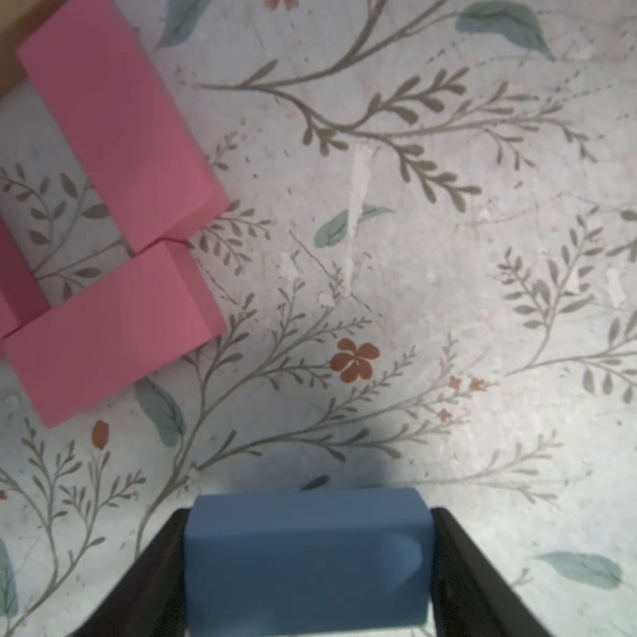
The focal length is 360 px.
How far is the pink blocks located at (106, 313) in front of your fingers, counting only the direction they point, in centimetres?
3.2 cm

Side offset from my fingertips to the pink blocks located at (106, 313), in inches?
2.3 in left

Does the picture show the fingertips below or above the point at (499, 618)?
above

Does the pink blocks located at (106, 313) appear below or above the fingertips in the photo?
above

